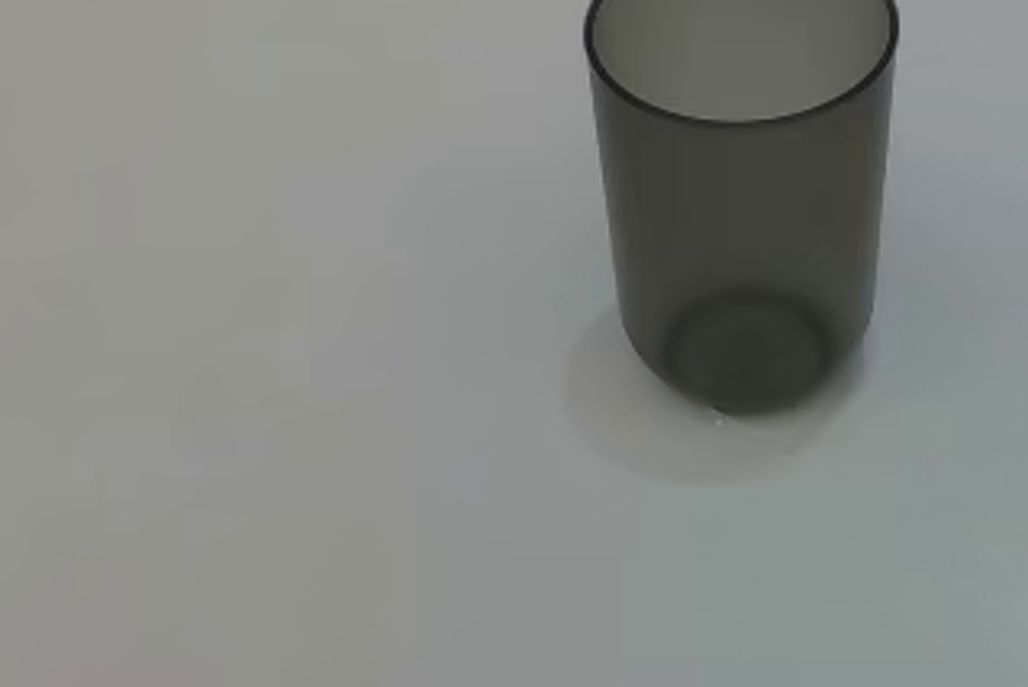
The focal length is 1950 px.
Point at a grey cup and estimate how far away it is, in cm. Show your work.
Pixel: (742, 166)
Endpoints: (604, 174), (884, 174)
Apparent size = 884 - 604 = 280 px
True size ~ 6.3 cm
Depth = focal length * true size / apparent size = 1950 * 6.3 / 280 = 43.9 cm
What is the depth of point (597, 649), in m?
0.438
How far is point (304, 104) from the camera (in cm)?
56.7
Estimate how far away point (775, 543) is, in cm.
45.7
